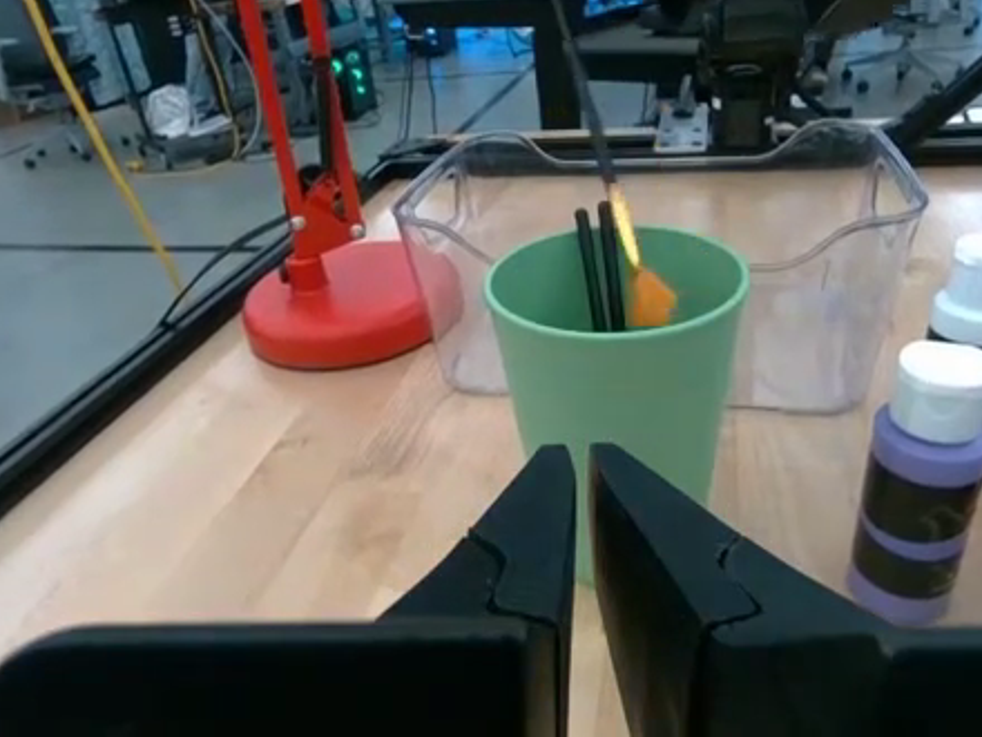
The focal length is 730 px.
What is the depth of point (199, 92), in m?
4.423
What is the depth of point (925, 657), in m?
0.035
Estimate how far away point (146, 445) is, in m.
0.404
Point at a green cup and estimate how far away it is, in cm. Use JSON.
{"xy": [626, 389], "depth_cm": 21.5}
